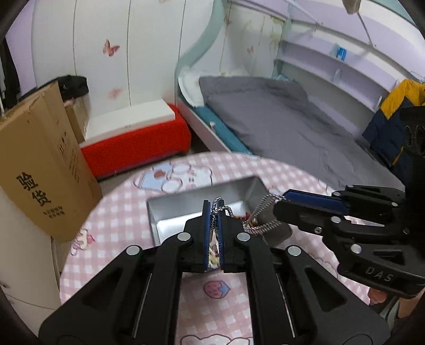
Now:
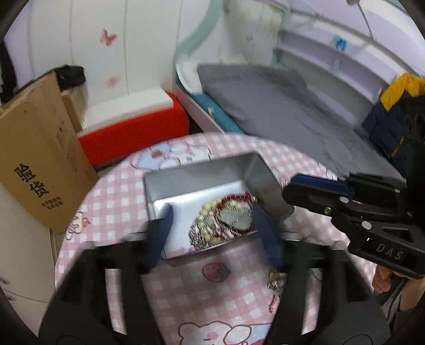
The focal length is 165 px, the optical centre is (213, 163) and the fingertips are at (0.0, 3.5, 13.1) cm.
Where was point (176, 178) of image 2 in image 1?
[178, 200]
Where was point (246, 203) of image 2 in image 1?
[247, 224]
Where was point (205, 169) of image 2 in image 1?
[207, 191]
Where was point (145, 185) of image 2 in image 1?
[149, 210]
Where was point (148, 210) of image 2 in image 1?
[152, 230]
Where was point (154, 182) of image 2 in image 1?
[157, 206]
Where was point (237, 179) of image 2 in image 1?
[238, 200]
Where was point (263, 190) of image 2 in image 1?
[263, 211]
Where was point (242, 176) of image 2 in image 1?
[243, 197]
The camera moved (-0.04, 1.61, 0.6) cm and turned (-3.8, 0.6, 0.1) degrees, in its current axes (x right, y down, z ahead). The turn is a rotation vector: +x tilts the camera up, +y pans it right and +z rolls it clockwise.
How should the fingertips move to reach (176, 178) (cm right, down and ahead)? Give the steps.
Match in image 1: (178, 200)
Lens distortion: too large to triangulate
Estimated depth ≈ 18.7 cm
Right of the camera = (x − centre x) × depth ÷ focal length = (176 − 213) × 18.7 ÷ 165 = -4.2 cm
Down from the camera = (y − centre y) × depth ÷ focal length = (178 − 163) × 18.7 ÷ 165 = 1.7 cm
Offset = (right, down, depth) − fingertips = (-4.2, 1.7, 18.7) − (0.0, 3.5, 13.1) = (-4.2, -1.8, 5.6) cm
Would closing now pinch that exact spot? no
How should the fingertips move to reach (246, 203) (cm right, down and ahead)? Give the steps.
Match in image 1: (247, 224)
Lens distortion: small
Corrected for the turn = (247, 224) rotated by (3.8, -0.6, -0.1) degrees = (245, 212)
Parallax in y = 212 − 203 = 9 px, too small to triangulate
Estimated depth ≈ 21.4 cm
Right of the camera ≈ 4.5 cm
Down from the camera ≈ 5.4 cm
Offset = (right, down, depth) − fingertips = (4.5, 5.4, 21.4) − (0.0, 3.5, 13.1) = (4.5, 1.9, 8.3) cm
Would closing now pinch that exact spot? no
